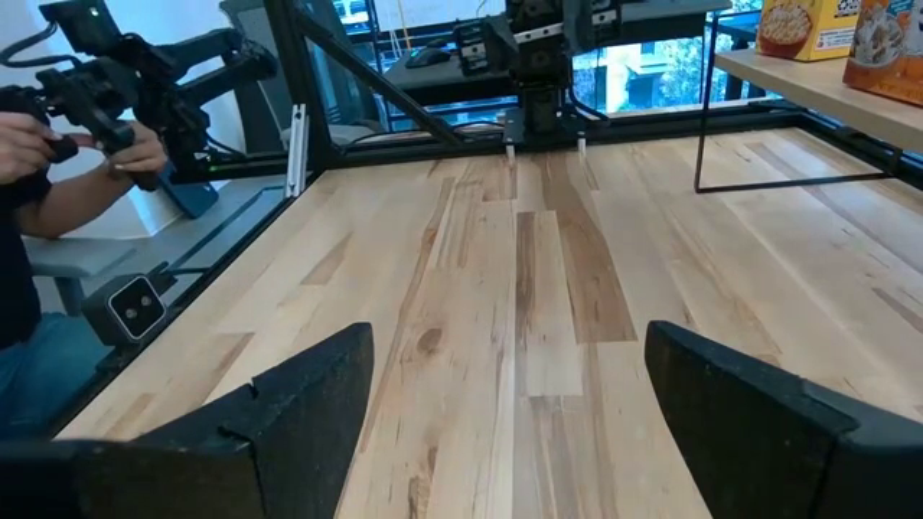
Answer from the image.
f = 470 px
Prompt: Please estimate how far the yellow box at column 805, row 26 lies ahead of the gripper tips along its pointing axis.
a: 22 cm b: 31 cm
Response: b

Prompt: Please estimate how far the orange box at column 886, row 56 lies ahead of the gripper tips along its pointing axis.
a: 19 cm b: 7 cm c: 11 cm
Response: a

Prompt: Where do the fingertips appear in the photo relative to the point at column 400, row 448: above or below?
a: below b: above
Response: b

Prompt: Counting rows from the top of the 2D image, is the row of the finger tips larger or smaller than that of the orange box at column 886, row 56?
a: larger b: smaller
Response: a

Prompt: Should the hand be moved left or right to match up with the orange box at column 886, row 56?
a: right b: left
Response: a

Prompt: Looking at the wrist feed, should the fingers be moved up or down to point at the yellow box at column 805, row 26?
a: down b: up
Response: b

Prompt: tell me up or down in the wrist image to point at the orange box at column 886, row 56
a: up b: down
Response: a

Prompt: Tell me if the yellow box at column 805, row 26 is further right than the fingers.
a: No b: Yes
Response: b

